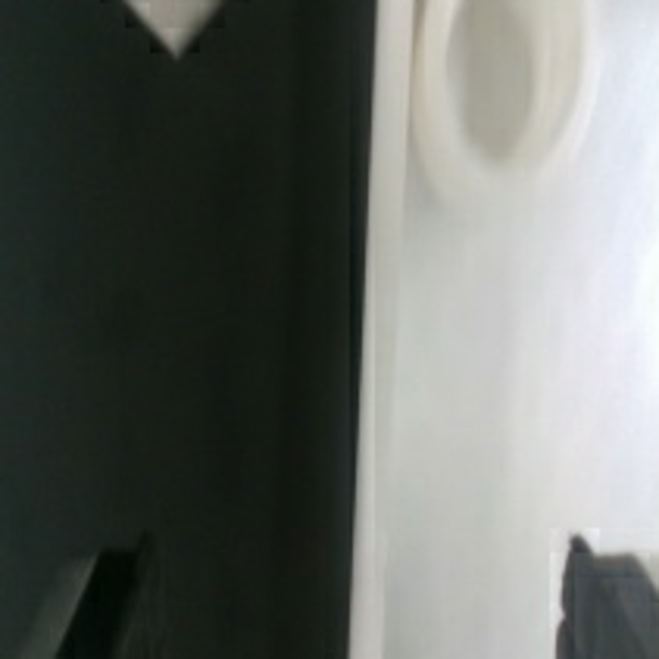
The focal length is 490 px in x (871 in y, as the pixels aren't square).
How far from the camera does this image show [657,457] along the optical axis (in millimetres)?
127

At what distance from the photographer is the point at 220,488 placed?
0.135 m

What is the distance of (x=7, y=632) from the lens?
14.2 centimetres

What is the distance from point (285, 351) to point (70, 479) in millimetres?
64

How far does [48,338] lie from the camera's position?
0.448 ft

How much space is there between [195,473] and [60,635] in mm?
67

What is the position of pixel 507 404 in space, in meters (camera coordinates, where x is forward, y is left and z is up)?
(0.129, -0.046, -0.011)

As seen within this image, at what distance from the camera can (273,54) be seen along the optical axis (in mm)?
128

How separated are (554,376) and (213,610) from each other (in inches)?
3.84

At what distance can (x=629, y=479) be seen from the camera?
12.8cm

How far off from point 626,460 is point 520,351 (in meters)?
0.031

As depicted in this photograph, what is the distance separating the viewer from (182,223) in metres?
0.133

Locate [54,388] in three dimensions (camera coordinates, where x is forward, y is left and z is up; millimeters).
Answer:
(137, 76, -9)

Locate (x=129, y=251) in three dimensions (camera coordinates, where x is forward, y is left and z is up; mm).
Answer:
(134, 54, 12)

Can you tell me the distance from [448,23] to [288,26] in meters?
0.041

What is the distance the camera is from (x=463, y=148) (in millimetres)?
127

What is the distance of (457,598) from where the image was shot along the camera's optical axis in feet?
0.434

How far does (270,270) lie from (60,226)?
5.8 cm
